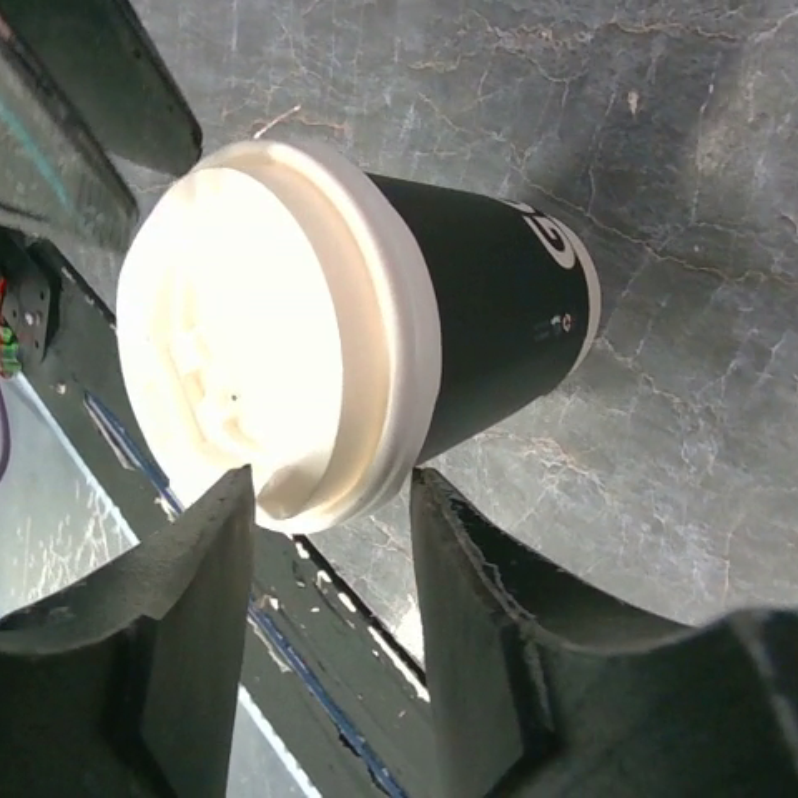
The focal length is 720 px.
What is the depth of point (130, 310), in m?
0.173
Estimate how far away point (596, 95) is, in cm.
20.7
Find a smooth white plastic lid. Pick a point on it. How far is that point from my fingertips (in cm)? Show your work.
Where the fingertips would meet: pixel (331, 482), depth ≈ 15.0 cm
Smooth white plastic lid: pixel (276, 295), depth ≈ 14.0 cm
Ahead = object depth − fingertip depth = 14.0 − 15.0 = -1.0 cm
Right of the fingertips ≈ -1.1 cm
Down from the fingertips ≈ -3.7 cm
Straight-line distance = √(ahead² + right² + down²) = √((-1.0)² + (-1.1)² + (-3.7)²) = 4.0 cm
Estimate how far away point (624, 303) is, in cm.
21.2
